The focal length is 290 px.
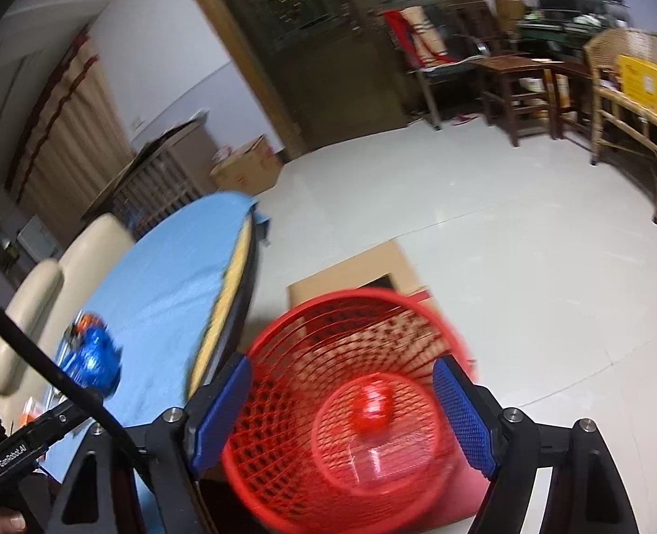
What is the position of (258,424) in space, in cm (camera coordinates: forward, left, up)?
(27.6, 8.0, -17.3)

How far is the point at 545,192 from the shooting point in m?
0.98

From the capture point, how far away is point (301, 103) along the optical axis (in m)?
2.18

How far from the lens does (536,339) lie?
0.64 m

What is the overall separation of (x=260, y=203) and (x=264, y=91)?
101.7 cm

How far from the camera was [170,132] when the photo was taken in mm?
1822

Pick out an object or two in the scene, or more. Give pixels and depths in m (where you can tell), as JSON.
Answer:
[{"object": "red mesh waste basket", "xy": [348, 419]}, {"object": "wicker bench", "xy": [637, 89]}, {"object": "wooden door", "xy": [326, 44], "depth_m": 1.704}]

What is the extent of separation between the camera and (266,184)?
222.8cm

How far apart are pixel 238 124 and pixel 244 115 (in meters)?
0.10

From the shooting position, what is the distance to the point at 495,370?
652 mm

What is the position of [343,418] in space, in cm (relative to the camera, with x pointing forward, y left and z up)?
(33.4, -1.8, -19.7)

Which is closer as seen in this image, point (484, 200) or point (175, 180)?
point (484, 200)

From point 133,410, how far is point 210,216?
0.40 m

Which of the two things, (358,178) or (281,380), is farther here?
(358,178)

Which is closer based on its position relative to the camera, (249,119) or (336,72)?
(336,72)

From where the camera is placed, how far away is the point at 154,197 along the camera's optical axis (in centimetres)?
201.6

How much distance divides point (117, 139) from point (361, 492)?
3.38 metres

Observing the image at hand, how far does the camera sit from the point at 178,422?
0.07 m
